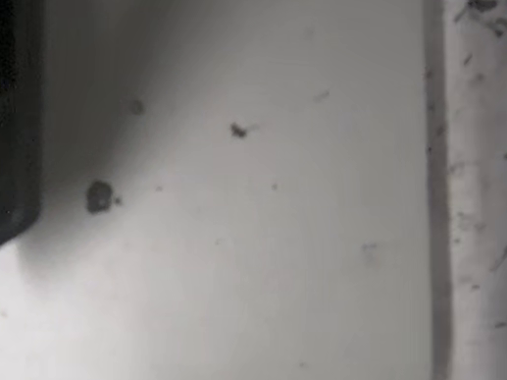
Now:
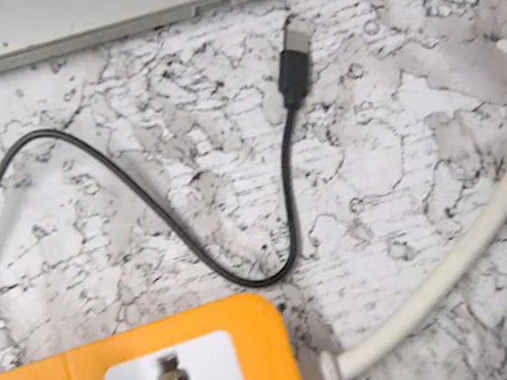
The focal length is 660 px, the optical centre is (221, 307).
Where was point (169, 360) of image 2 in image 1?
out of view
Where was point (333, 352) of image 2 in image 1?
out of view
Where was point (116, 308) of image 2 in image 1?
out of view
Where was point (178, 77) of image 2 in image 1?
out of view
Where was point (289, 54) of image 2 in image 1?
out of view
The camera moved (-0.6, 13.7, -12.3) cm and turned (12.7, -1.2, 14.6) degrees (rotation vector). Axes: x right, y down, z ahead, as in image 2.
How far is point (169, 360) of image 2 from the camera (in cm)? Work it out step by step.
Same point in image 1: out of view, so can't triangulate
Estimated depth ≈ 17.1 cm
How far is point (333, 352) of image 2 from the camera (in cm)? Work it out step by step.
Same point in image 1: out of view, so can't triangulate
Estimated depth ≈ 20.1 cm
